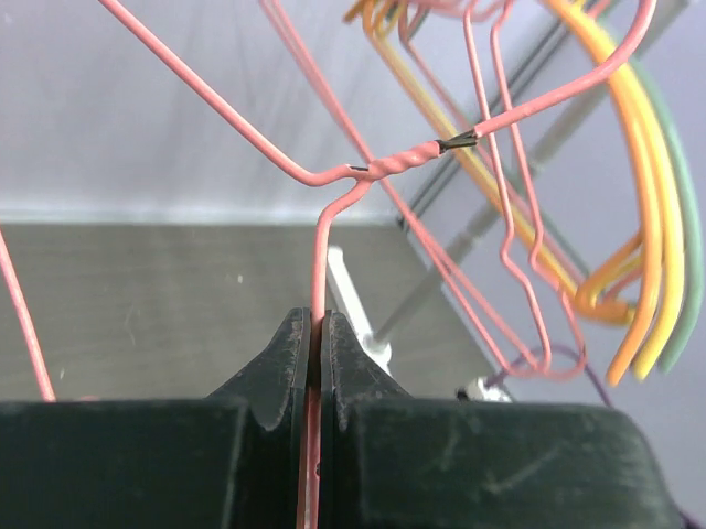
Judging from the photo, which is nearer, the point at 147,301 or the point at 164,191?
the point at 147,301

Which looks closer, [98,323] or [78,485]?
[78,485]

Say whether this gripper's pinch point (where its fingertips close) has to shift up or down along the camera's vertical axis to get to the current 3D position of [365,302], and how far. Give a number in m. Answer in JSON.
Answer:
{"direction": "down", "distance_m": 0.042}

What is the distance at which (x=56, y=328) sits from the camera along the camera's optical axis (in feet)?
1.587

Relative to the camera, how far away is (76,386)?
45.6 centimetres

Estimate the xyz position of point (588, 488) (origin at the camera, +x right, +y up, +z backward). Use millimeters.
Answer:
(15, -14, -31)

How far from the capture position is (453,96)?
785 millimetres

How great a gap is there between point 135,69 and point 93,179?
0.157m

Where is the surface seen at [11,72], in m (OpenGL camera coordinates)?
(-0.337, 0.190, -0.443)

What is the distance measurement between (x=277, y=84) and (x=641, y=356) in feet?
1.669

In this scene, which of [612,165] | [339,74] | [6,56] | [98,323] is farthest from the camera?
[612,165]

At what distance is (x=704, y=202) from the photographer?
63.5 centimetres

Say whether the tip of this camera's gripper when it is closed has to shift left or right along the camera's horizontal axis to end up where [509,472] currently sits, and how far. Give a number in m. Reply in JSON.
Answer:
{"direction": "right", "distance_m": 0.024}

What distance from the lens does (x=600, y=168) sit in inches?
28.61

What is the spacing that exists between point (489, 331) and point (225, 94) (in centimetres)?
59.0

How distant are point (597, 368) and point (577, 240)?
194mm

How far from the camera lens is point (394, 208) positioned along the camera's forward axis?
982mm

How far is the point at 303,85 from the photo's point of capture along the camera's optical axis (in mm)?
632

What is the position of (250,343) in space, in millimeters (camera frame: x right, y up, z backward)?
(-131, -100, -600)

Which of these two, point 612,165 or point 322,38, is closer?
point 322,38

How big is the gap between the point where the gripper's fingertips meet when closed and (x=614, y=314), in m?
0.243

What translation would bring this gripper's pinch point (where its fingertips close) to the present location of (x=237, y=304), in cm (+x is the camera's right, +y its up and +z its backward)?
(-14.2, -3.5, -48.1)

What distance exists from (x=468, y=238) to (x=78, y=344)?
430mm

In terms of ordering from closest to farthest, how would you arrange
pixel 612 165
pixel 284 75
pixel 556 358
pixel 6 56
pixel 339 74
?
pixel 6 56
pixel 284 75
pixel 339 74
pixel 612 165
pixel 556 358

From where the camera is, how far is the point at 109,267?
568mm

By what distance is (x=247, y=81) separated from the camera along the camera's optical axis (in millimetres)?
586

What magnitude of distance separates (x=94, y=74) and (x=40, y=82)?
53 millimetres
